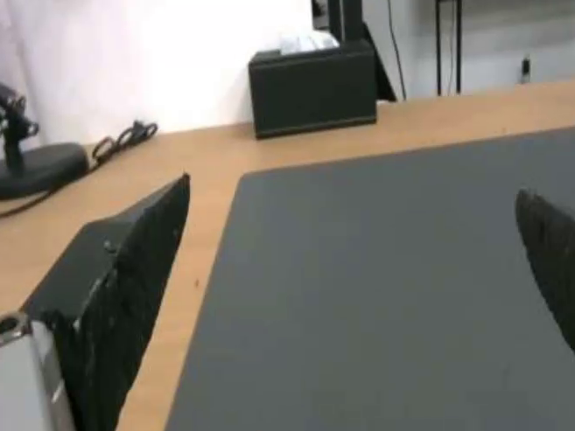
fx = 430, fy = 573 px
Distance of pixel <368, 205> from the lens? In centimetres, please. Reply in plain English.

I'd say 43.8 centimeters.

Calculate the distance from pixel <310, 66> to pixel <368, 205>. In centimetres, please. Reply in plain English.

That's roughly 28.0 centimeters.

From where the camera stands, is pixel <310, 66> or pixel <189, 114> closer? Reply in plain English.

Should be pixel <310, 66>.

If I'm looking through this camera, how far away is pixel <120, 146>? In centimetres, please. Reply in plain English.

About 74.0 centimeters.

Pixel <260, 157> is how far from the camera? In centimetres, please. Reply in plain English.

Depth: 62.8 centimeters.

